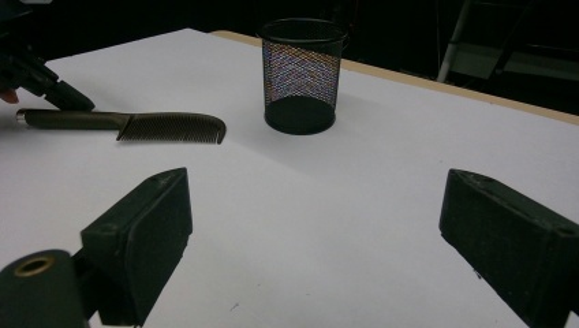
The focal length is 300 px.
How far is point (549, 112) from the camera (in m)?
0.403
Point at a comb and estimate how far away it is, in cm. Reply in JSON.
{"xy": [156, 126], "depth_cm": 31.9}
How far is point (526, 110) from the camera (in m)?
0.409
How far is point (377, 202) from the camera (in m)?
0.242
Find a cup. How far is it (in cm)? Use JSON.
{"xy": [302, 41], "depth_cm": 25.8}
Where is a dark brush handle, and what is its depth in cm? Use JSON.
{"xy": [45, 119], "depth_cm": 31.0}
